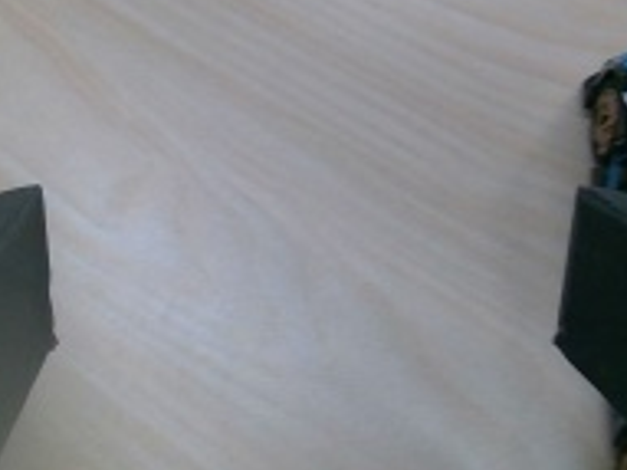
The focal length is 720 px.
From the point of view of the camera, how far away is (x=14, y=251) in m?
0.081

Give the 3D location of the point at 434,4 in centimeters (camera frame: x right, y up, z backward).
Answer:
(3.8, 7.3, -22.5)

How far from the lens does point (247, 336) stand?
0.172 meters

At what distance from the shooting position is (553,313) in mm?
175

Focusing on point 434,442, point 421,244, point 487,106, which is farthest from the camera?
point 487,106

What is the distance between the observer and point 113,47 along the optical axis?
21.8 cm

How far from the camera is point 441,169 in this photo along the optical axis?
194mm

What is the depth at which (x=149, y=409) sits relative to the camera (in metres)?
0.163

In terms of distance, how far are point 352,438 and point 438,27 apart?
0.127m

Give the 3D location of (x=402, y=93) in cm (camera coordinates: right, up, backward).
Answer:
(2.5, 4.1, -20.7)

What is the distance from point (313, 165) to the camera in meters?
0.195

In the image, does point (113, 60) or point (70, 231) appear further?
point (113, 60)

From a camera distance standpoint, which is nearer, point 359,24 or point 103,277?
point 103,277

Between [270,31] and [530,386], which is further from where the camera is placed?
[270,31]

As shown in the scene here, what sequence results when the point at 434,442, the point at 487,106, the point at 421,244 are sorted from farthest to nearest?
the point at 487,106, the point at 421,244, the point at 434,442

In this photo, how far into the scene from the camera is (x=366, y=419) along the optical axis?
0.163 metres

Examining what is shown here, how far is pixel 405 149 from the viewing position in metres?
0.198

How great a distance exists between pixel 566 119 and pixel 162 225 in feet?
0.375

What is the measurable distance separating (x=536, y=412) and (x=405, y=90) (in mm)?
94

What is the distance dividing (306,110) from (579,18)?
8.9 centimetres

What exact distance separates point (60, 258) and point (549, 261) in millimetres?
123

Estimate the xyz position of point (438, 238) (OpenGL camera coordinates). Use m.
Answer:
(0.031, -0.001, -0.184)
